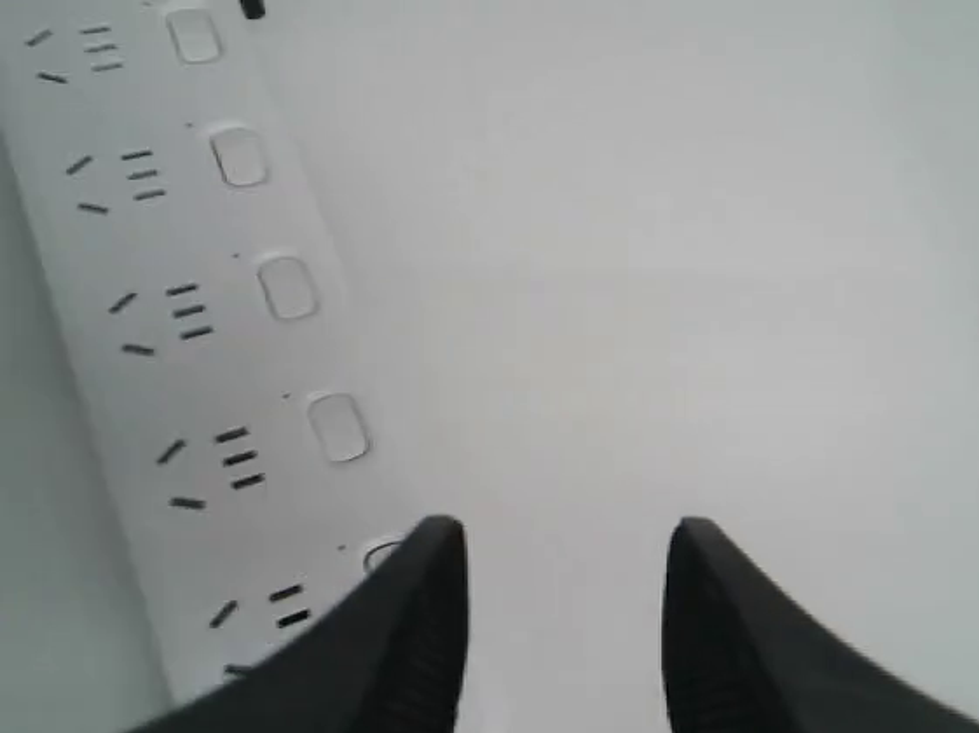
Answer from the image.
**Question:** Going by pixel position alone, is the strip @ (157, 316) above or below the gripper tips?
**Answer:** above

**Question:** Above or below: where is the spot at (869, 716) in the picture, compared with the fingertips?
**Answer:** below

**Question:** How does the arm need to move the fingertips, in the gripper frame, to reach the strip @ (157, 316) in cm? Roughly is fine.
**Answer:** left 10 centimeters, up 1 centimeter, forward 12 centimeters

